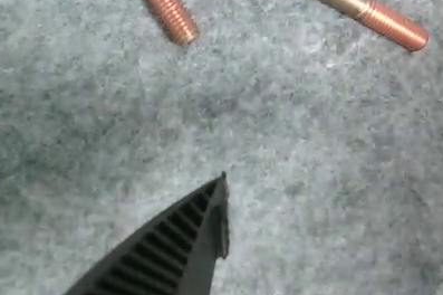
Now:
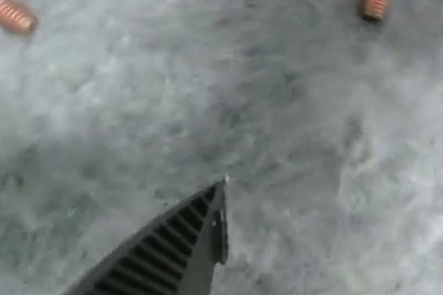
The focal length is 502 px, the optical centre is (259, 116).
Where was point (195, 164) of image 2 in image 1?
[300, 234]
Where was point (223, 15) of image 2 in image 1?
[368, 94]
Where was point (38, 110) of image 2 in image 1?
[168, 123]
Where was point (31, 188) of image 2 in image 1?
[135, 201]
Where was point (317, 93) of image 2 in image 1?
[433, 202]
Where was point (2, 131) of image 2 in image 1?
[127, 132]
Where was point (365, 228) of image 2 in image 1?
out of view
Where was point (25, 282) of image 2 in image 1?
out of view
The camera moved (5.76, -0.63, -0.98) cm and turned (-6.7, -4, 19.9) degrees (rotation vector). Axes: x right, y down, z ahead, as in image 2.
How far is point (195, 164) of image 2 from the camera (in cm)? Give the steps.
In image 1: (300, 234)
Lens distortion: small
Without the rotation = (300, 234) rotated by (6.7, 4, -19.9) degrees = (361, 149)
Disparity in x = 361 - 195 = 166 px
Pixels from centre = 361 - 259 = 102 px
Depth = (focal length × move right - pixels from centre × move ahead) / disparity = (502 × 5.76 - 102 × (-0.98)) / 166 = (2891.52 - (-99.96)) / 166 = 2991.48 / 166 = 18.0 cm
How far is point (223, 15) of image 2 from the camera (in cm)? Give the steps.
In image 1: (368, 94)
Lens distortion: small
Without the rotation = (368, 94) rotated by (6.7, 4, -19.9) degrees = (382, -9)
Disparity in x = 382 - 223 = 159 px
Pixels from centre = 382 - 259 = 123 px
Depth = (focal length × move right - pixels from centre × move ahead) / disparity = (502 × 5.76 - 123 × (-0.98)) / 159 = (2891.52 - (-120.54)) / 159 = 3012.06 / 159 = 18.9 cm
